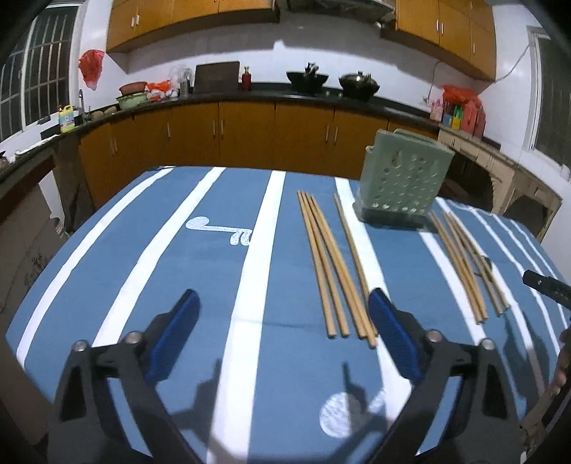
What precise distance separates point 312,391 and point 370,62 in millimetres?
2170

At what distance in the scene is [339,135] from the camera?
1.330 metres

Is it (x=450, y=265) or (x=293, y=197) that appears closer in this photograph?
(x=450, y=265)

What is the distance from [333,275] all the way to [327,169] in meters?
1.367

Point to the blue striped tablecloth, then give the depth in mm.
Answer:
[200,271], 225 mm

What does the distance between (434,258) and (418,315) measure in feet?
0.391

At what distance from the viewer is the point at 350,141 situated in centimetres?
134.4

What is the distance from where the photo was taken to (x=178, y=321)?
8.0cm

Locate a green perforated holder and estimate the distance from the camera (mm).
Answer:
(403, 182), 284 mm

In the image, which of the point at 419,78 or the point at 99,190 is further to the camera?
the point at 419,78

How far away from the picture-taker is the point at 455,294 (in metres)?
0.213

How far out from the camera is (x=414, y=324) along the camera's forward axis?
72mm

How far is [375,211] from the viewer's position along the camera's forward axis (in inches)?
12.56

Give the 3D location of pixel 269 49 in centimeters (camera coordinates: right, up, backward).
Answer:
(-13.3, 158.5, -139.7)

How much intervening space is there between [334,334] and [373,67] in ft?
6.930

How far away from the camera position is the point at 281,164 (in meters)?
1.493

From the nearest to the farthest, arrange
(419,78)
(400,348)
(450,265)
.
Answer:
(400,348), (450,265), (419,78)

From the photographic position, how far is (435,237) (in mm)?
313

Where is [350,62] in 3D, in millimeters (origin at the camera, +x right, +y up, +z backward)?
(571, 1479, -1409)
